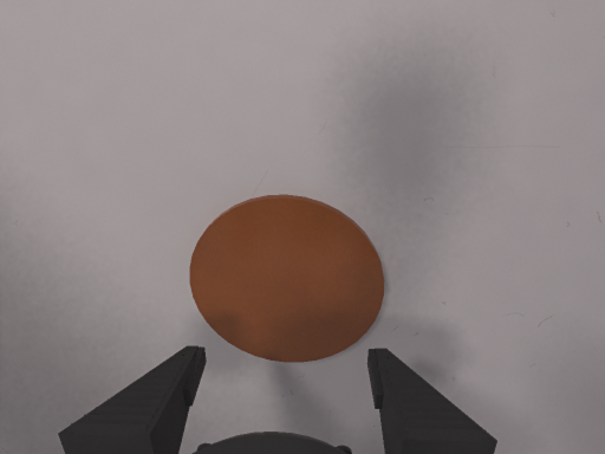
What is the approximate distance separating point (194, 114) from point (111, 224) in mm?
67

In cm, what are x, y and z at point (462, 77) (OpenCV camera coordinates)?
(5.8, -5.4, 14.9)

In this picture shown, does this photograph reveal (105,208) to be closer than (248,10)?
No

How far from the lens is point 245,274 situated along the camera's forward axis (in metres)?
0.19

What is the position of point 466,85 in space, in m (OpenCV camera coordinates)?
(0.060, -0.052, 0.151)

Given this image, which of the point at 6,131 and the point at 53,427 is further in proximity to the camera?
the point at 53,427

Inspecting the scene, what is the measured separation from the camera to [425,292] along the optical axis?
19.1cm

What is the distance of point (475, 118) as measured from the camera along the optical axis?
0.15 meters

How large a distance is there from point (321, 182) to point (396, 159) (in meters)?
0.03

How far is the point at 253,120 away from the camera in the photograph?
162 mm

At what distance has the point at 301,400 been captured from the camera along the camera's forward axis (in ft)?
0.75

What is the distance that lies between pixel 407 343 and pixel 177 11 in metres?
0.18

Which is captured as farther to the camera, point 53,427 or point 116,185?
point 53,427

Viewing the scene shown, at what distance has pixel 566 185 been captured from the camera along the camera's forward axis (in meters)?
0.16

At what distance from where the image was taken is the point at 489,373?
20.9 centimetres

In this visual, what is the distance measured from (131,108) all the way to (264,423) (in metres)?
0.18

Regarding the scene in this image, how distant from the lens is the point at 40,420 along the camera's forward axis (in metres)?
0.25

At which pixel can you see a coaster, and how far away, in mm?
(287, 278), 189 mm
